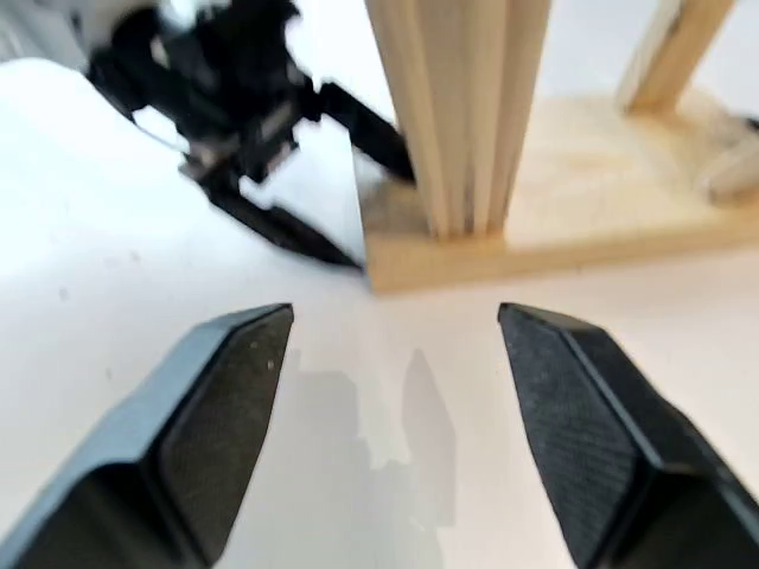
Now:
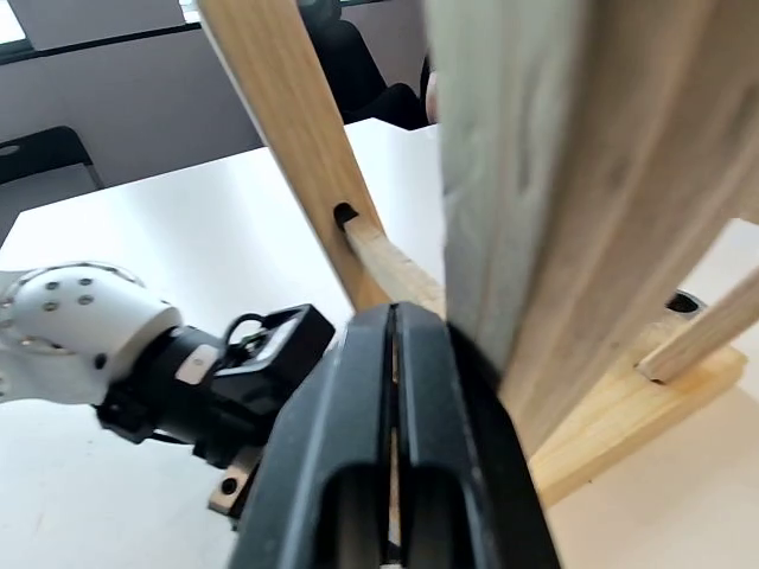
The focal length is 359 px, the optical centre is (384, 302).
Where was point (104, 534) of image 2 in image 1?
[122, 209]
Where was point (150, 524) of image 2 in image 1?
[163, 208]
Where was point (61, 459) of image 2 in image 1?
[88, 152]
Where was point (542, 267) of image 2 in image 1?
moved
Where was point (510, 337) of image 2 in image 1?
moved
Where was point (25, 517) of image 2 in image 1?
[53, 190]
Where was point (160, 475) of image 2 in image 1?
[176, 176]
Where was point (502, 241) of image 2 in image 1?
moved
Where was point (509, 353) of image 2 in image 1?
moved
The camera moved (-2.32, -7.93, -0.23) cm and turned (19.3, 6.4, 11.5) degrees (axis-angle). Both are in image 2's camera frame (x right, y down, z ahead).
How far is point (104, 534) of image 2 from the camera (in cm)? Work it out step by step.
In image 1: (122, 209)
Lens distortion: small
Corrected for the turn = (122, 209) rotated by (-19.3, -6.4, -11.5) degrees = (54, 391)
Disparity in y = 391 - 534 = -143 px
Pixels from centre = 391 - 302 = 89 px
Depth = (focal length · move down - pixels from centre · move ahead) / disparity = (359 · (-7.93) - 89 · (-0.23)) / (-143) = (-2846.87 - (-20.47)) / (-143) = -2826.4 / (-143) = 19.8 cm
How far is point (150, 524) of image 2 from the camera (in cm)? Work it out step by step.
In image 1: (163, 208)
Lens distortion: small
Corrected for the turn = (163, 208) rotated by (-19.3, -6.4, -11.5) degrees = (103, 381)
Disparity in y = 381 - 524 = -143 px
Pixels from centre = 381 - 302 = 79 px
Depth = (focal length · move down - pixels from centre · move ahead) / disparity = (359 · (-7.93) - 79 · (-0.23)) / (-143) = (-2846.87 - (-18.17)) / (-143) = -2828.7 / (-143) = 19.8 cm
